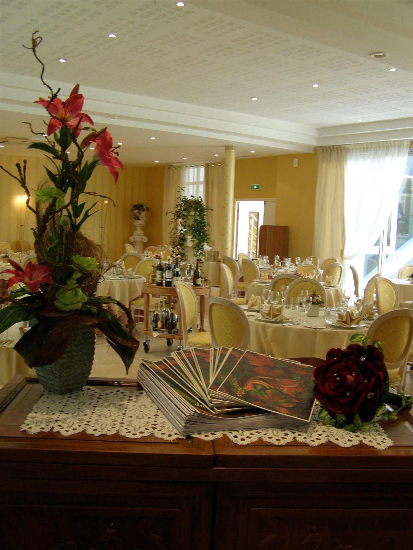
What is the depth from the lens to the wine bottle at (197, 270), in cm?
684.4
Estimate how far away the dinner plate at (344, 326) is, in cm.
437.9
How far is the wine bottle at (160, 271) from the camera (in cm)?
660.9
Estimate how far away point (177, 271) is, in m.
6.730
